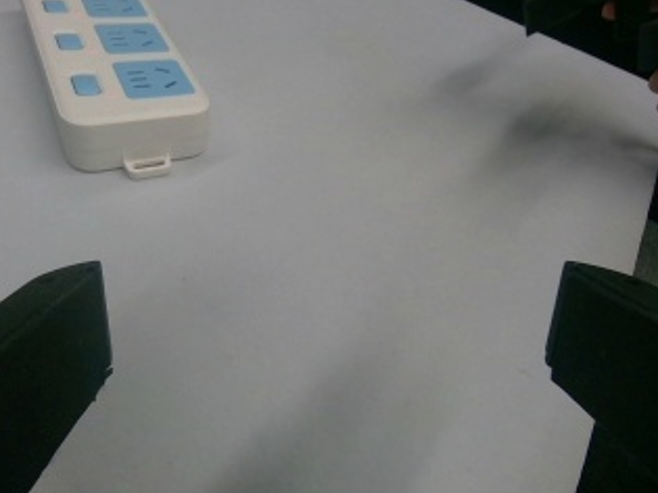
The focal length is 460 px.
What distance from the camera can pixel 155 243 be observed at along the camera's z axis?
19.4 centimetres

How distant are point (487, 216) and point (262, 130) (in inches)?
5.58

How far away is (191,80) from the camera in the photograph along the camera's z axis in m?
0.235

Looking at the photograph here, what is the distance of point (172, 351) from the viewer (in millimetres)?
164

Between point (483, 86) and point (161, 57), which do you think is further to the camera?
point (483, 86)

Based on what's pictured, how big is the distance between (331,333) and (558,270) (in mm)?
143

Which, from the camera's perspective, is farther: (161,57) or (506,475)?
(161,57)

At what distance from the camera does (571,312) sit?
0.085 meters

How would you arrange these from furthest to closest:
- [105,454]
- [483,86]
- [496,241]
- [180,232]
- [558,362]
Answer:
[483,86] → [496,241] → [180,232] → [105,454] → [558,362]

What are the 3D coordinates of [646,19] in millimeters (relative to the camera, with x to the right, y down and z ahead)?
(199, -143, 304)

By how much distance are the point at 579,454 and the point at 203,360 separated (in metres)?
0.150

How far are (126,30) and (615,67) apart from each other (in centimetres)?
48.4

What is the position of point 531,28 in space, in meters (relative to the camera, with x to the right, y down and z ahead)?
(0.135, -0.147, 0.317)

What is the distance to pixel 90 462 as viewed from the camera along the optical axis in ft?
0.438

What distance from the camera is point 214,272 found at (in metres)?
0.193

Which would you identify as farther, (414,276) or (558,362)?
(414,276)

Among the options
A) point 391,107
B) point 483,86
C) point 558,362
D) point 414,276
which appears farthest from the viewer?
point 483,86

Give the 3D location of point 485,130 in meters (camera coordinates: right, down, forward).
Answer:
(0.112, -0.084, 0.340)

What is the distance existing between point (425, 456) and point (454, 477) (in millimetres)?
12

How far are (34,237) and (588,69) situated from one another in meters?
0.511

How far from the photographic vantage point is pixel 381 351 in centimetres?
19.1

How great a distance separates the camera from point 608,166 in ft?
1.158

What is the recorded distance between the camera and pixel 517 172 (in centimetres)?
31.4
